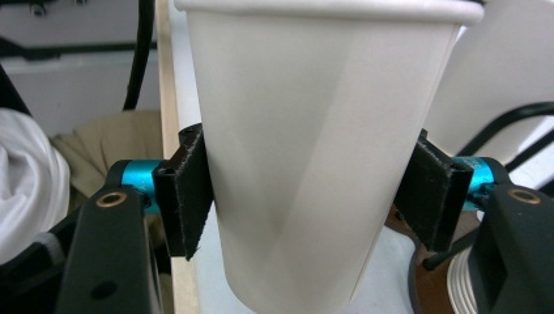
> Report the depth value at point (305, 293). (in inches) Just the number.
3.6
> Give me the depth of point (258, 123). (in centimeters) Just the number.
6.5
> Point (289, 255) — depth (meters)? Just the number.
0.083
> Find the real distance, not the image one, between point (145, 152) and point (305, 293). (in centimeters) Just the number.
30.8
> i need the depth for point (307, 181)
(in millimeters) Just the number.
69
